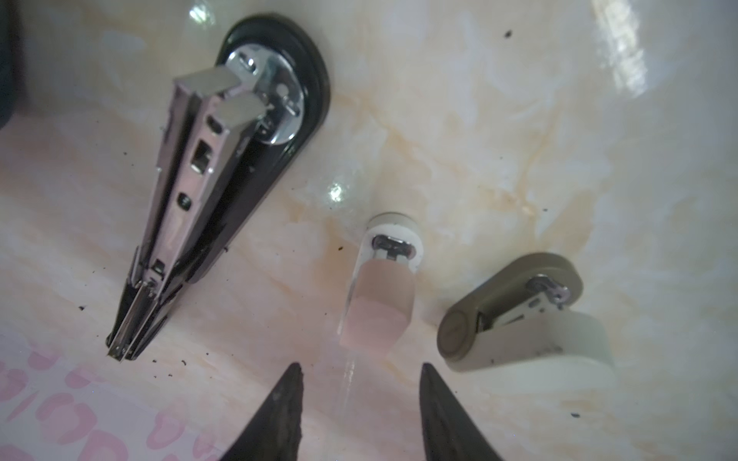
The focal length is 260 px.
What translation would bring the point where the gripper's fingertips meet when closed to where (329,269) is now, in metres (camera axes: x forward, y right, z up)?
(0.047, -0.016, 0.031)

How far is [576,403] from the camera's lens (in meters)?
0.162

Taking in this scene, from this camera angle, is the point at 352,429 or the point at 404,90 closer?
the point at 404,90

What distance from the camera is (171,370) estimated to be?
30.5 centimetres

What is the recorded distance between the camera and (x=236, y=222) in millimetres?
131

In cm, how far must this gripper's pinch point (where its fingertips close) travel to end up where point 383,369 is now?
10.9

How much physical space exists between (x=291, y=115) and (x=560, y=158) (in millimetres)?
91

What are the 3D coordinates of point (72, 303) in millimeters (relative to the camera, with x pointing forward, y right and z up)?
(251, -280, -67)

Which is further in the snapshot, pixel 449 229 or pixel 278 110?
pixel 449 229

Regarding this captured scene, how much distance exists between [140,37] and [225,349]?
8.69 inches

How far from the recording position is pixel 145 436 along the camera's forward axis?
1.465ft

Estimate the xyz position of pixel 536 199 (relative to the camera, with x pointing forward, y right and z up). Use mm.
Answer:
(95, 65, 10)

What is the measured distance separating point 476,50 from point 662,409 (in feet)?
0.696

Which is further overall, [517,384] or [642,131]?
[517,384]

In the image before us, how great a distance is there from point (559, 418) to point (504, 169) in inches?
7.34

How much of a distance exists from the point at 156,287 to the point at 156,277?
0.033 feet

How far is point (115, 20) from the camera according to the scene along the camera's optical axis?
0.299 ft

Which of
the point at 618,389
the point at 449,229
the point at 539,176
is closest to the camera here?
the point at 539,176

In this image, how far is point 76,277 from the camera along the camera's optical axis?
0.710ft

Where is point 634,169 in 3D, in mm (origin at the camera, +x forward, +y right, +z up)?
(82, 88, 18)

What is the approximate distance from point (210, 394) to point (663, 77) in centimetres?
43.7

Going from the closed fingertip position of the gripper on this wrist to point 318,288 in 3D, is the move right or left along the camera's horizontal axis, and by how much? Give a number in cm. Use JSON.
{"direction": "left", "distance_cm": 2.4}

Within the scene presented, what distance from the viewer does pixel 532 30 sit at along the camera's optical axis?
69 mm

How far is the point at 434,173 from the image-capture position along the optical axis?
9.8cm

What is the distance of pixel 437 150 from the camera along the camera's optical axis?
0.093m

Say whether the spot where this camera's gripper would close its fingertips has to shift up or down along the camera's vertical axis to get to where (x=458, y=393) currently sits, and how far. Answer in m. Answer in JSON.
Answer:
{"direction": "down", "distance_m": 0.061}

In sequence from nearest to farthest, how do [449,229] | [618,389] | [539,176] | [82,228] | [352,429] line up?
[539,176]
[449,229]
[618,389]
[82,228]
[352,429]
